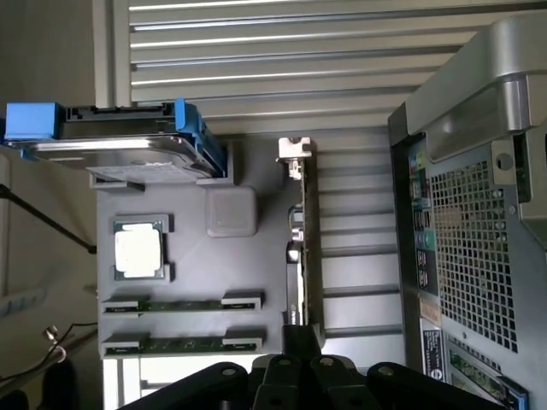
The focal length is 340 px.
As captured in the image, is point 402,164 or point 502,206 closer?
point 502,206

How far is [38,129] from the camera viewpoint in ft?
0.581

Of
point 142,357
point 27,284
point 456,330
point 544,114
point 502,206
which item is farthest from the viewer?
point 27,284

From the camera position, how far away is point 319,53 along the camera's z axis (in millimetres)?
338

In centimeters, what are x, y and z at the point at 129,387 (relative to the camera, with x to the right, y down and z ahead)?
(-14.3, 17.8, 33.1)

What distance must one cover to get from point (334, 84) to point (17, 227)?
1.334 meters

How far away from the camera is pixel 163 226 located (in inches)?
12.54

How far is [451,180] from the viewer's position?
0.240 m

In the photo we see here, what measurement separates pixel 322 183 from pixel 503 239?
0.558ft

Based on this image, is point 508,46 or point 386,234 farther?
point 386,234

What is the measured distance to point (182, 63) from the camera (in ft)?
1.127

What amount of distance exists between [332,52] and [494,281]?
0.255 metres

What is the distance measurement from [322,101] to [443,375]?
28.1 cm

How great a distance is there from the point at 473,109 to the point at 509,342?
13.6 centimetres

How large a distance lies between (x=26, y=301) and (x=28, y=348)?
0.544 feet

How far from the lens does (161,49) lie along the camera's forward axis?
345 millimetres

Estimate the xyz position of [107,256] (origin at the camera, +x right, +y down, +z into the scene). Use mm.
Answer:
(-159, 46, 321)

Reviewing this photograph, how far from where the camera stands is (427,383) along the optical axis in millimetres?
96

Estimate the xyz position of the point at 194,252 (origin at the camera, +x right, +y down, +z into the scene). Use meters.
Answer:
(-0.076, 0.042, 0.326)

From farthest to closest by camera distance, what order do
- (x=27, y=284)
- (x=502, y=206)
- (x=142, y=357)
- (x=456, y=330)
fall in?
(x=27, y=284) > (x=142, y=357) > (x=456, y=330) > (x=502, y=206)

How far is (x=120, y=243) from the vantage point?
31.4 centimetres

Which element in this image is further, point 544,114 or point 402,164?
point 402,164

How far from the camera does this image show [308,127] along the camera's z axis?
1.099ft
